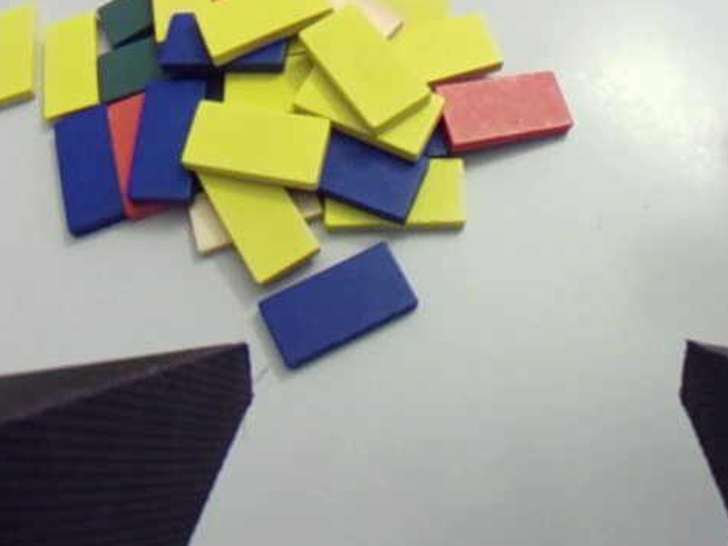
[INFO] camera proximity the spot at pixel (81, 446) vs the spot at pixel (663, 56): The spot at pixel (81, 446)
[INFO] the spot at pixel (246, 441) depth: 19.7 cm
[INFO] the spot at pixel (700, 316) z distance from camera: 20.0 cm
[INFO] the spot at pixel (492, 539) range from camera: 18.5 cm
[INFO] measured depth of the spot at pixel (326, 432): 19.7 cm
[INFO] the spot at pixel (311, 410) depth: 19.9 cm
